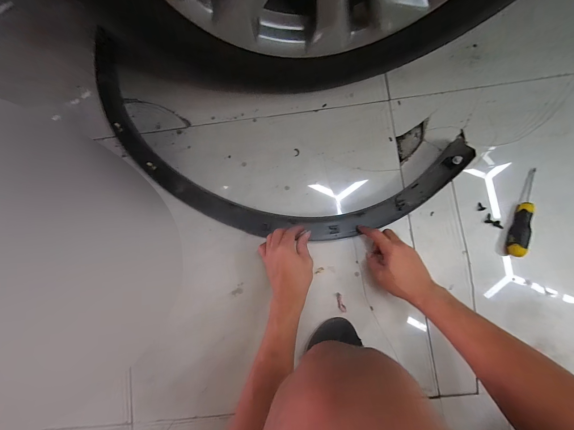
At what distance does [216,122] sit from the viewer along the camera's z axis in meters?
0.558

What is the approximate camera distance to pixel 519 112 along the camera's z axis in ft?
1.754

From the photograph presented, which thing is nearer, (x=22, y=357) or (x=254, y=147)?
(x=254, y=147)

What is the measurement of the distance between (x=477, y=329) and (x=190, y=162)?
1.851ft

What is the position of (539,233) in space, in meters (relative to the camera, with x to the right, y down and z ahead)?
(0.852, 0.064, 0.851)

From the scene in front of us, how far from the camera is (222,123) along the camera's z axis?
1.825ft

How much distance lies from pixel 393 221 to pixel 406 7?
35.4 cm

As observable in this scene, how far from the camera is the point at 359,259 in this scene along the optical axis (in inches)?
20.23

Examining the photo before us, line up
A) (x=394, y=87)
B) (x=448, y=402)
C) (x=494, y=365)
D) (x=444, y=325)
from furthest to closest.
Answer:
1. (x=394, y=87)
2. (x=448, y=402)
3. (x=444, y=325)
4. (x=494, y=365)

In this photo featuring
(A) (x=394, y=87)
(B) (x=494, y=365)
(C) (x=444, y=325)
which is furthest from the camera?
(A) (x=394, y=87)

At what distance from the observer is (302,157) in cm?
54.2

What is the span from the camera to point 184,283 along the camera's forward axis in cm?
51.6

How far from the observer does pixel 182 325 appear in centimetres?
51.6

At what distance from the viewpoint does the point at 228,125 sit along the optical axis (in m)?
0.554

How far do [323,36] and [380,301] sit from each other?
49.5 cm

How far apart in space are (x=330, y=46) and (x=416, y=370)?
614 mm

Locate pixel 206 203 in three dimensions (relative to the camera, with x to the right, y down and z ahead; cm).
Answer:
(-16.7, -2.5, 52.5)

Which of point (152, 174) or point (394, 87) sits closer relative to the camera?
point (152, 174)

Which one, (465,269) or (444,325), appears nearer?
(444,325)

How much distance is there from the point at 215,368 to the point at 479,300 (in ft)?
1.775

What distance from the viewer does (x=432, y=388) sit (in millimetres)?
479

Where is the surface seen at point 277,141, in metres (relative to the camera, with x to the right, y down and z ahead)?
(-0.022, -0.160, 0.548)

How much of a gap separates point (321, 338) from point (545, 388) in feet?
1.013
